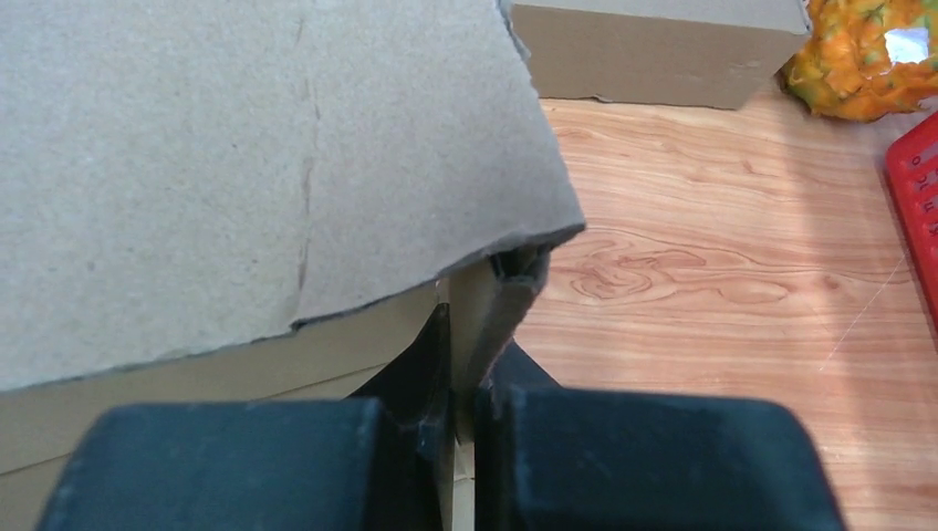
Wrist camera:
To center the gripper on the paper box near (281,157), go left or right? left
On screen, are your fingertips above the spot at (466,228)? no
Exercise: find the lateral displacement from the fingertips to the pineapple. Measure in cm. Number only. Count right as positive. 23.2
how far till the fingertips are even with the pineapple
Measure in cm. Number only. 17.6
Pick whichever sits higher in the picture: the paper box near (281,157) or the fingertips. the paper box near (281,157)
